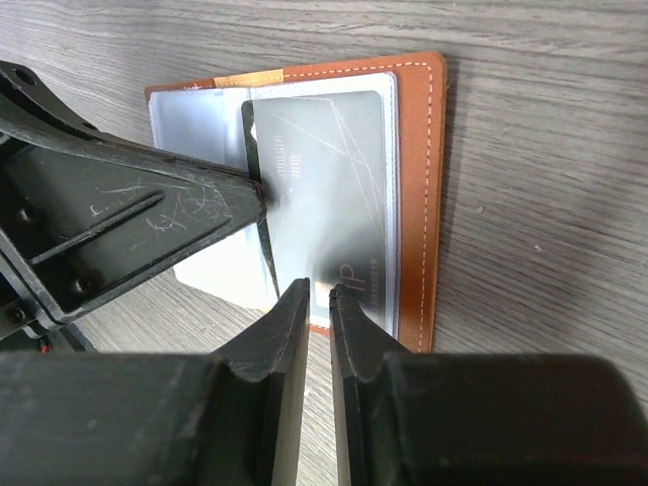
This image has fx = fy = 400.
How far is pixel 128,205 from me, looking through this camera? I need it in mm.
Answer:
141
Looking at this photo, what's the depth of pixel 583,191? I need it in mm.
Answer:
100
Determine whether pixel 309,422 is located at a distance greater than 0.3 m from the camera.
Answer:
nope
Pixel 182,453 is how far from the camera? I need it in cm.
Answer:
3.3
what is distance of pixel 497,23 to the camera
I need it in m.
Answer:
0.104
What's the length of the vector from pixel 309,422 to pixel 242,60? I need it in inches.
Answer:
6.5
